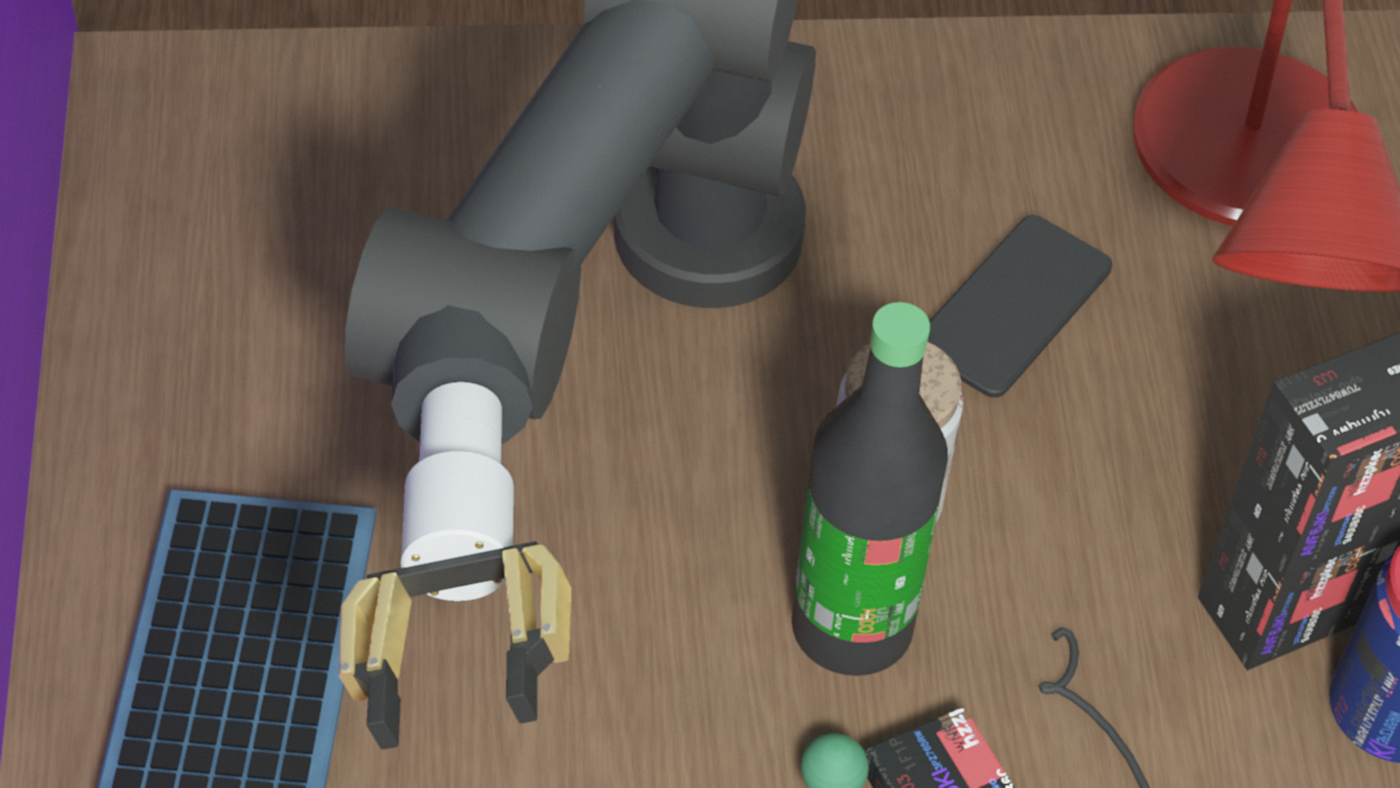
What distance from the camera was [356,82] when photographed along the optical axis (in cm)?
192.9

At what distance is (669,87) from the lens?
59.53 inches

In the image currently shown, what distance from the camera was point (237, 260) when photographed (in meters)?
1.830

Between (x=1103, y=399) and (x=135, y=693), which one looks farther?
(x=1103, y=399)

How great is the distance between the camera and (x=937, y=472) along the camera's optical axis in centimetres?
151.6

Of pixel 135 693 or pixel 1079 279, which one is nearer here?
pixel 135 693

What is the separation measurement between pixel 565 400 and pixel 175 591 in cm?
28.4

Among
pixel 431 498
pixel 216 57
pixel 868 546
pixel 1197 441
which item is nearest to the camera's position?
pixel 431 498

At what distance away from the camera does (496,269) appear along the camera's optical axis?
1.475 meters

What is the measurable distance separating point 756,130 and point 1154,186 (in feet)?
1.139

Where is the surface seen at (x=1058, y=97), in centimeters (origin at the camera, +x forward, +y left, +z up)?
(194.8, -25.7, 21.2)

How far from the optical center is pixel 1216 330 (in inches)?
71.97

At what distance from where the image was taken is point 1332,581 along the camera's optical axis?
1622 millimetres

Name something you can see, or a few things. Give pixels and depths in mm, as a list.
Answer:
- phone (1017, 303): 1824 mm
- ball (834, 763): 1579 mm

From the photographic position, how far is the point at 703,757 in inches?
63.82

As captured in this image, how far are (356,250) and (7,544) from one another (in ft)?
1.086

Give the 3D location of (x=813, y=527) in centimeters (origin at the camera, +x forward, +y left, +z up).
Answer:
(156.5, -6.5, -7.7)

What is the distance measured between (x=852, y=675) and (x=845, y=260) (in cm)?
32.6
